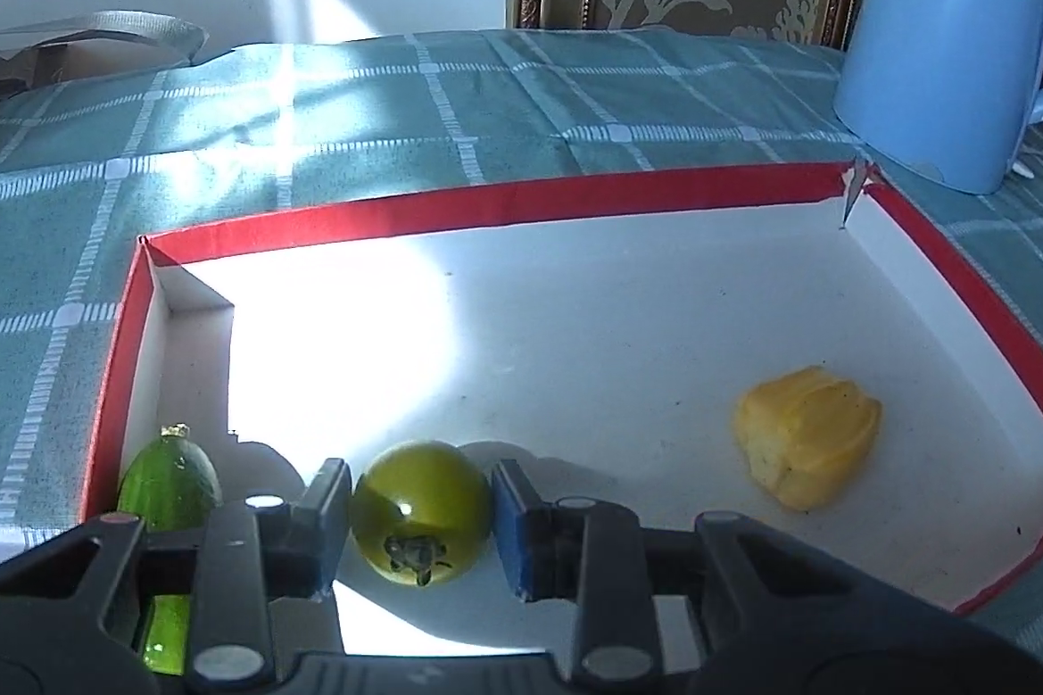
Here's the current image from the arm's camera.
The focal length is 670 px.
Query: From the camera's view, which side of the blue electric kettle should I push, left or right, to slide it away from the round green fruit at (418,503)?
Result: Left
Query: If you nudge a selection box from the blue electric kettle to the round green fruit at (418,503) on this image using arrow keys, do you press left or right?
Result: Left
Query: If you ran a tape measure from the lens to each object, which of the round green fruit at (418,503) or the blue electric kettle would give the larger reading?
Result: The blue electric kettle
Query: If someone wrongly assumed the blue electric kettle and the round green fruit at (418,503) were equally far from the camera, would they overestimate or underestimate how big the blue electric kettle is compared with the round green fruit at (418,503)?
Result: Underestimate
